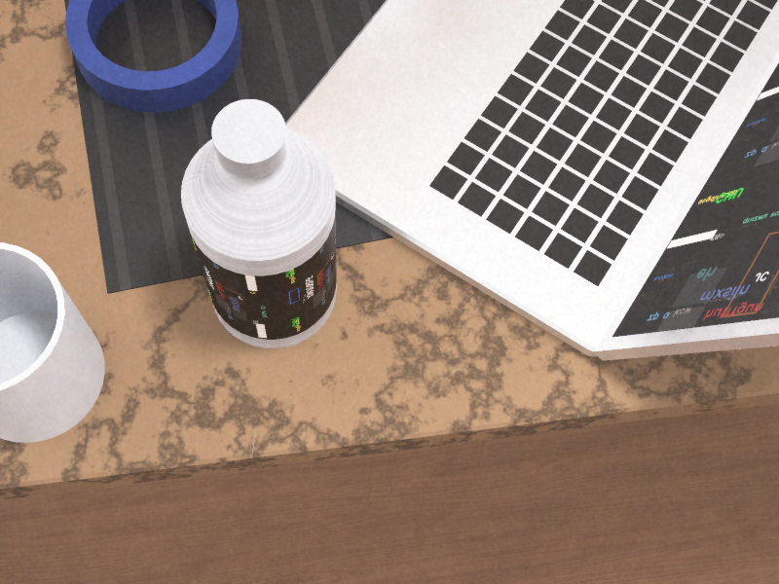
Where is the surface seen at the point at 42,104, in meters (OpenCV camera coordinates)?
(-0.207, -0.112, 0.613)

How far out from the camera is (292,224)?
1.464 ft

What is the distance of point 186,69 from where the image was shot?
0.597 meters

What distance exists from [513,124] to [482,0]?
9.0 centimetres

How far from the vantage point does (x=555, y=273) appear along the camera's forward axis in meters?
0.572

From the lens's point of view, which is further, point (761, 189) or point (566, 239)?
point (566, 239)

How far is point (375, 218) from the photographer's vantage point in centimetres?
58.2

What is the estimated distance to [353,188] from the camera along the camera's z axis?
1.924ft

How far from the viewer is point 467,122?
606 millimetres

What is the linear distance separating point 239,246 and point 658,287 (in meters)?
0.231

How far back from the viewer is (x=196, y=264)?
57.8 centimetres

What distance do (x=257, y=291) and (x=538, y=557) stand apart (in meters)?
0.874

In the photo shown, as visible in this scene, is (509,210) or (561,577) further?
(561,577)

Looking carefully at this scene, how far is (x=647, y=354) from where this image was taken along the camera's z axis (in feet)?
1.713

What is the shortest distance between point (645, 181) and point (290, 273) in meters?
0.237

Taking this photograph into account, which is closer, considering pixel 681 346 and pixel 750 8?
pixel 681 346

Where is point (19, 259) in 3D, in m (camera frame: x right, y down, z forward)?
(-0.176, -0.016, 0.492)

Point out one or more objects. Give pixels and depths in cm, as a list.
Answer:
- bottle (263,226): 44.1 cm
